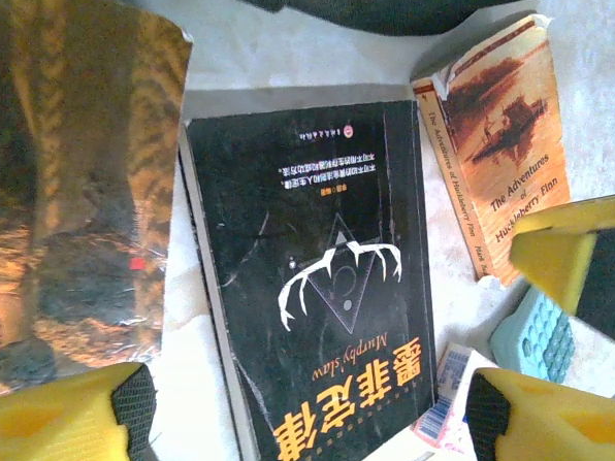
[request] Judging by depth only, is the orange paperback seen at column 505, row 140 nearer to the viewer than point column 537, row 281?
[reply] no
